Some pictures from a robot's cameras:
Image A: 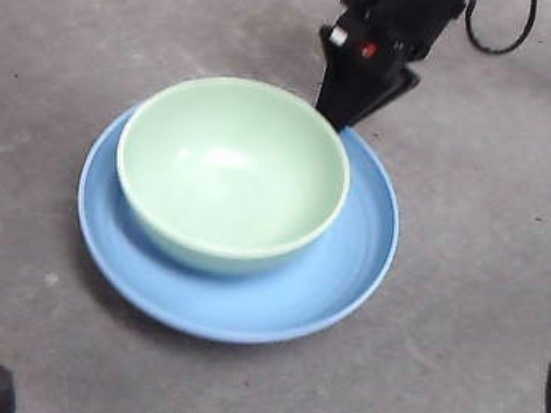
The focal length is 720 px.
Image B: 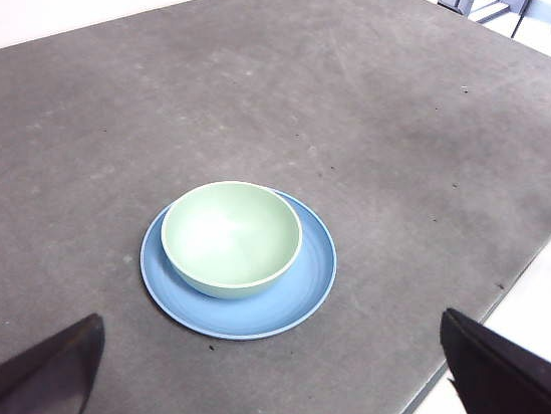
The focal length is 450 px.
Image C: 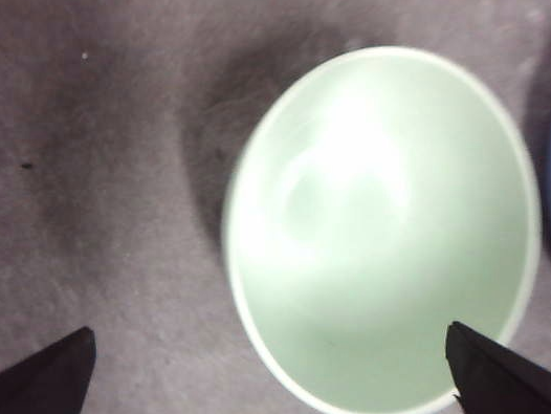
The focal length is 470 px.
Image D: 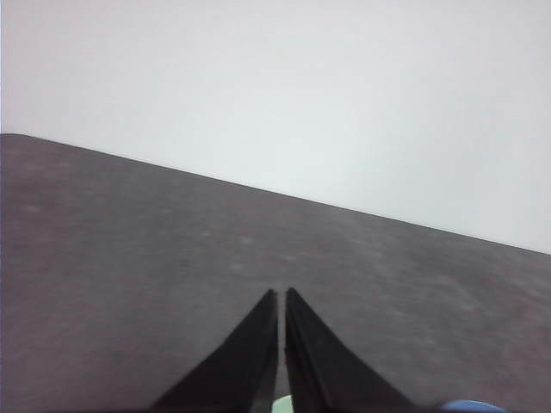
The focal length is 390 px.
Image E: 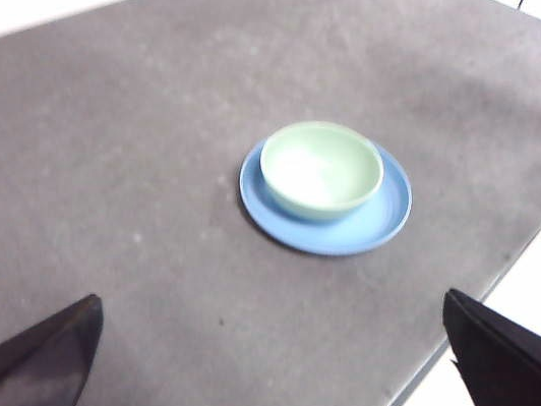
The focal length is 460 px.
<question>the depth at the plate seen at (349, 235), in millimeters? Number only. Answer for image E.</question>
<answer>510</answer>
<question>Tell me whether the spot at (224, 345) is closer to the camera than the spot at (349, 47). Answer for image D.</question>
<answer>yes</answer>
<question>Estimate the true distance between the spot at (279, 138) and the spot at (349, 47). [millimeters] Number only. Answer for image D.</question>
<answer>208</answer>
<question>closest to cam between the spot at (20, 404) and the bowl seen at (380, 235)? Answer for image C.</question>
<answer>spot at (20, 404)</answer>
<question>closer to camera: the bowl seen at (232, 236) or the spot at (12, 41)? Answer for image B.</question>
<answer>bowl seen at (232, 236)</answer>
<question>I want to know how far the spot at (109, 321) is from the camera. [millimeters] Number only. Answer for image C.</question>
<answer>190</answer>
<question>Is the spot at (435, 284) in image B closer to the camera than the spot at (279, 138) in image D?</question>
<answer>yes</answer>
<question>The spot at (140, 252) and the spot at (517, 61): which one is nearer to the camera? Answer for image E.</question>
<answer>spot at (140, 252)</answer>
